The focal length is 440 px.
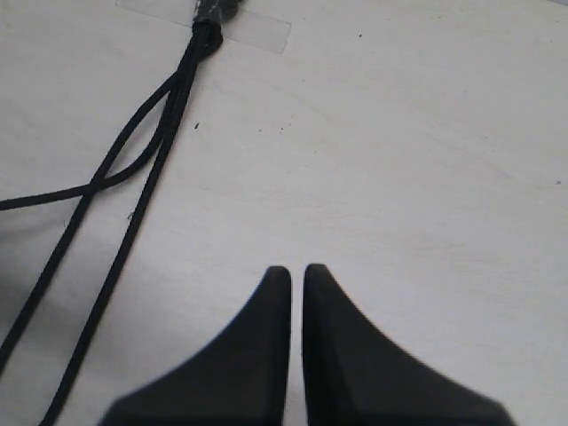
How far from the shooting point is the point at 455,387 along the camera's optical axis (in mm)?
62

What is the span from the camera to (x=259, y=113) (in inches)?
12.81

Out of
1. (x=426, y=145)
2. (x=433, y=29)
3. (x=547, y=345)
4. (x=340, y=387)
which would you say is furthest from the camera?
(x=433, y=29)

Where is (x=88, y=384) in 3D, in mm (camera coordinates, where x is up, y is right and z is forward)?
(-111, -114, 258)

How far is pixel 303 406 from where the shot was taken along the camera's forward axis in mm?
258

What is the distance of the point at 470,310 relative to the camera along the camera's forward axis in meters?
0.279

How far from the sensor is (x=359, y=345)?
0.076 meters

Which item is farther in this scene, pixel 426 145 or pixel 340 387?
pixel 426 145

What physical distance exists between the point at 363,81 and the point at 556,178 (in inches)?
6.08

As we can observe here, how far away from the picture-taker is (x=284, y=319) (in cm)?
8.8

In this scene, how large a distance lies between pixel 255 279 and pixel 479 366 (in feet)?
0.481

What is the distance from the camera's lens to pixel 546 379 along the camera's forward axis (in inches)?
10.47

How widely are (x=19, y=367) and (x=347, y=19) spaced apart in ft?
1.102

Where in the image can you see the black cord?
(210,19)

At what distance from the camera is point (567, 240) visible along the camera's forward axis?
29.7cm

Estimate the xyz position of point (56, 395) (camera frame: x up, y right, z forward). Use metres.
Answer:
(-0.115, -0.131, 0.255)

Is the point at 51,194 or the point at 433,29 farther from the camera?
the point at 433,29

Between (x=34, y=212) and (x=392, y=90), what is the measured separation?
0.269 m
